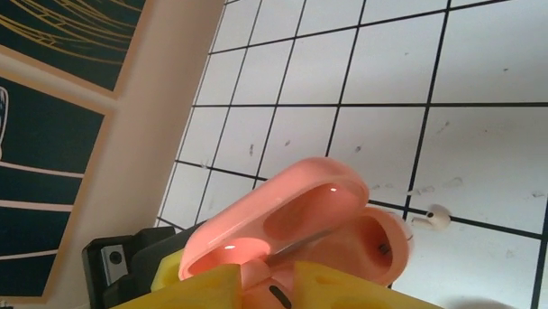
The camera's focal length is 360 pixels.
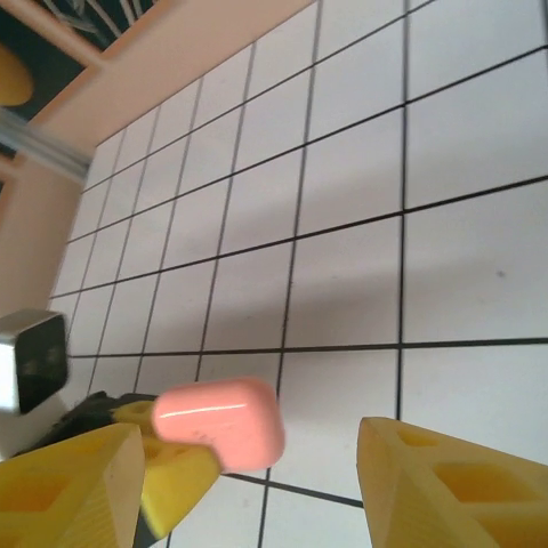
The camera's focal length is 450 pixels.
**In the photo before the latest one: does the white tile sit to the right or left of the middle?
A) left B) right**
B

